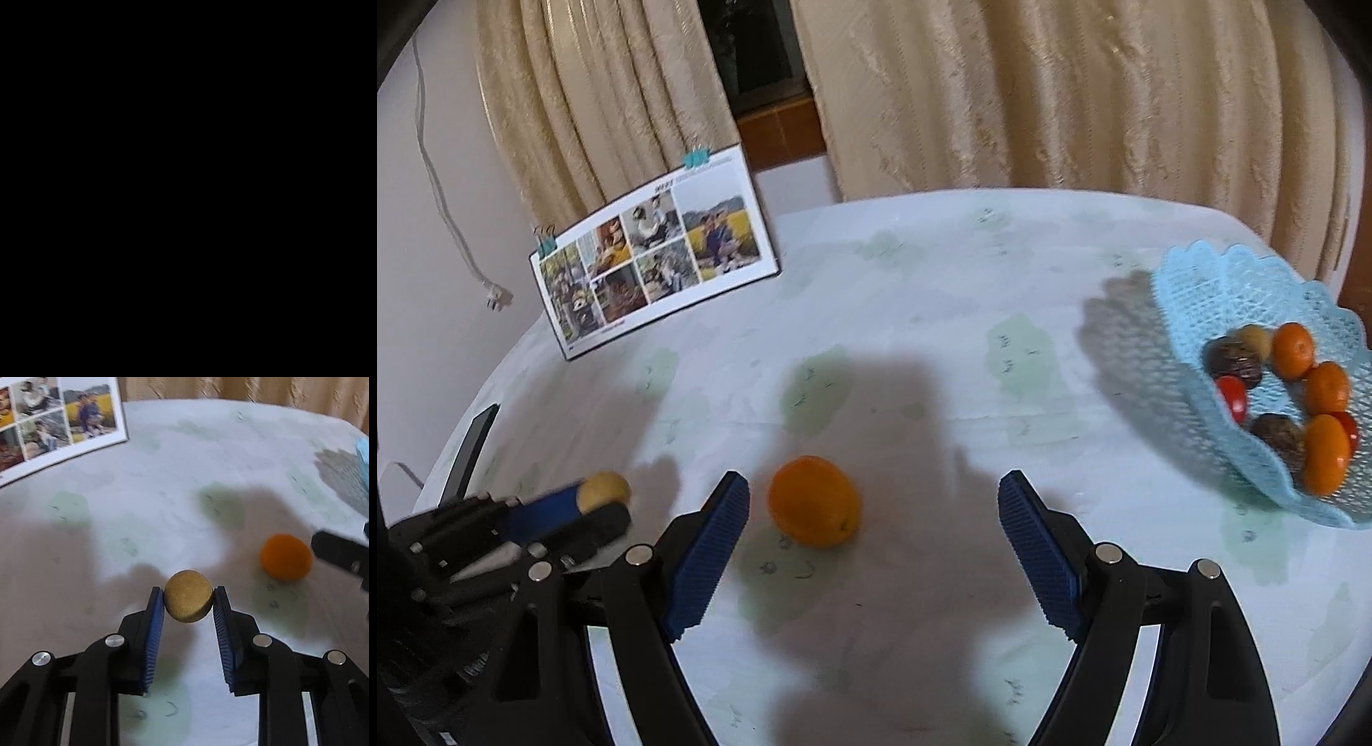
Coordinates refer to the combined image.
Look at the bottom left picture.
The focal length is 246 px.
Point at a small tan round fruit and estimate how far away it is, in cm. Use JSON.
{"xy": [188, 601], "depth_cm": 11.0}
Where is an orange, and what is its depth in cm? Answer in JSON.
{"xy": [286, 556], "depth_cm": 17.1}
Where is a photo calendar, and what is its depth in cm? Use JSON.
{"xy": [23, 426], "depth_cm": 23.9}
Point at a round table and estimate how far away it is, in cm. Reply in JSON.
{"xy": [150, 491], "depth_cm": 25.4}
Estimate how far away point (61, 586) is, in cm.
16.8
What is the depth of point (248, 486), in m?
0.27
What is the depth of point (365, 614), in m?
0.16
